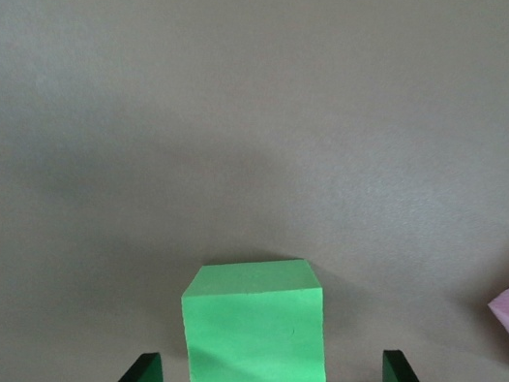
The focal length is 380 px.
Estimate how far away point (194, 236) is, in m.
0.215
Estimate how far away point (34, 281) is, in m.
0.209
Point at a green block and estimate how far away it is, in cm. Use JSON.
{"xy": [253, 316], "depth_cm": 16.3}
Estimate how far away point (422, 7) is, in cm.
21.3
